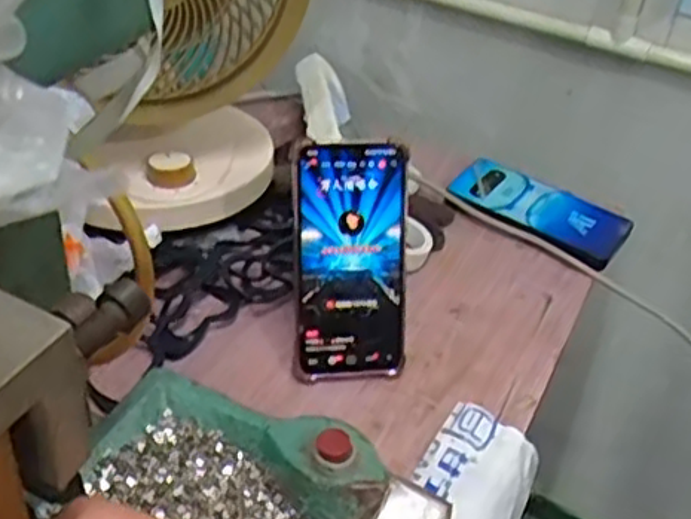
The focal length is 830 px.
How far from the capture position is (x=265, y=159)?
2.379ft

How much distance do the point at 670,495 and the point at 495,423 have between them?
0.800 meters

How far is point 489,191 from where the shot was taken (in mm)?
779

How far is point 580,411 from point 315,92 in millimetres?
670

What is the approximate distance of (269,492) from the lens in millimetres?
447

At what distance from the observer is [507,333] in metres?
0.657

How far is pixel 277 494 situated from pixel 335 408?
149mm

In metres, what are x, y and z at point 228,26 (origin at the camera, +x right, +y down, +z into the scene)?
(-0.086, -0.172, 0.613)

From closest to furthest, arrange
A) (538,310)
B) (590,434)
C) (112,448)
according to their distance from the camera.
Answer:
1. (112,448)
2. (538,310)
3. (590,434)

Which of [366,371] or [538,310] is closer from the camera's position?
[366,371]

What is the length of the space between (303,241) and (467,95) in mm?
575

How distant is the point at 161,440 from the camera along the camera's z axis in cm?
45.9

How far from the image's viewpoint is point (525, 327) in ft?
2.168

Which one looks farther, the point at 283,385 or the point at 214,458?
the point at 283,385

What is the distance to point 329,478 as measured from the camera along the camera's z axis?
1.470 feet

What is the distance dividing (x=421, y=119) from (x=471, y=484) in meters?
0.660

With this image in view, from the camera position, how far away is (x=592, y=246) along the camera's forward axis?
29.72 inches

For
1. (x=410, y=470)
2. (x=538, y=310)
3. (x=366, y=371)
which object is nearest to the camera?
(x=410, y=470)

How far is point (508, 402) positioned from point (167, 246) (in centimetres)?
29.4

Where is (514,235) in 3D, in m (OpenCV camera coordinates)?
(0.150, -0.021, 0.737)

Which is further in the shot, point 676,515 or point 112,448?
point 676,515

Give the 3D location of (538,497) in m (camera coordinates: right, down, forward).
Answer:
(0.319, 0.393, 1.380)

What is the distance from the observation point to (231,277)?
657mm
